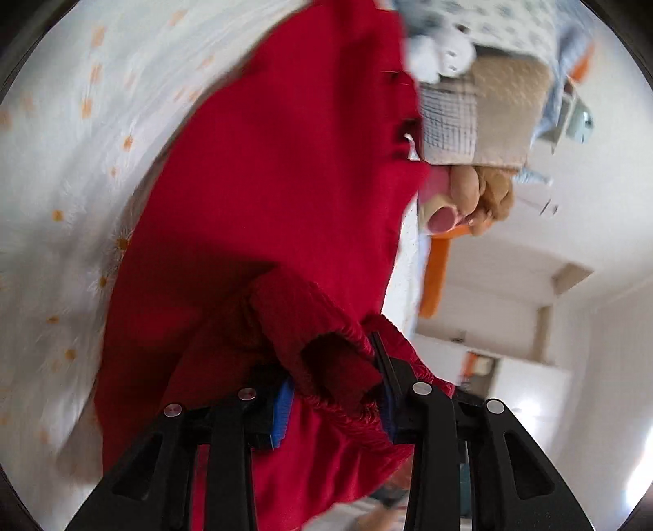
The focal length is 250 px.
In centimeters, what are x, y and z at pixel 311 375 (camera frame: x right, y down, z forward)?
(-0.7, 3.8, 9.7)

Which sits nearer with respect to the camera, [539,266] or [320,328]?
[320,328]

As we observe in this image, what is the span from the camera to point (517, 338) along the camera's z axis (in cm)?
210.6

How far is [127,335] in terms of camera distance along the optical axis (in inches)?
2.48

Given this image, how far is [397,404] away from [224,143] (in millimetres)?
112

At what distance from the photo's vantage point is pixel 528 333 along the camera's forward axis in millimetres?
2071

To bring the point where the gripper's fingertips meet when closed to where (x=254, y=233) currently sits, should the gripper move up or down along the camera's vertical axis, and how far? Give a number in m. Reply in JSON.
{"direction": "up", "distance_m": 0.055}

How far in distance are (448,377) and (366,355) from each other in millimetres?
2198

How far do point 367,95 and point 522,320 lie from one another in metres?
2.976

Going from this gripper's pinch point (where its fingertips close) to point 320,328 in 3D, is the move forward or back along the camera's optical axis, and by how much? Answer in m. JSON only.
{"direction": "back", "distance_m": 0.039}

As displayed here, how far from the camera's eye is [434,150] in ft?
1.890

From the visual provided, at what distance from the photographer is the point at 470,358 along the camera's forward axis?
1888 mm

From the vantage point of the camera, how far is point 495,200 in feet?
2.269

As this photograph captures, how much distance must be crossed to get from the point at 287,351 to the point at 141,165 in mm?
87

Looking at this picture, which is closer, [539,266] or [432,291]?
[432,291]

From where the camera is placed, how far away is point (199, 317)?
8.6 centimetres

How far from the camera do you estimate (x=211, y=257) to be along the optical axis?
86 mm

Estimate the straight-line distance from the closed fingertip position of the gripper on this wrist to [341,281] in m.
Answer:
0.043

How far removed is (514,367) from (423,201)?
6.404 feet

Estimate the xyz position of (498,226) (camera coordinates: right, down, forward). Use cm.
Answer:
(117.3, -38.4, 142.7)

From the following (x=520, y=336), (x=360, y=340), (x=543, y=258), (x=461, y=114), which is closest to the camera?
(x=360, y=340)

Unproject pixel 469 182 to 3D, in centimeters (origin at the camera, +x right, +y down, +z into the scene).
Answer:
(43.3, -30.5, 64.4)

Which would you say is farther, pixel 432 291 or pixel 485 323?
pixel 485 323

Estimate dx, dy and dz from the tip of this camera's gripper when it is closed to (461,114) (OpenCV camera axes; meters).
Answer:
(0.302, -0.415, 0.291)

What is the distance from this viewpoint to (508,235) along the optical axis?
146.3 centimetres

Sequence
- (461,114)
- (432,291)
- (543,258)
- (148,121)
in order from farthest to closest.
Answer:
1. (543,258)
2. (432,291)
3. (461,114)
4. (148,121)

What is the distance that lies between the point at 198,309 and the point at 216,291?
10 mm
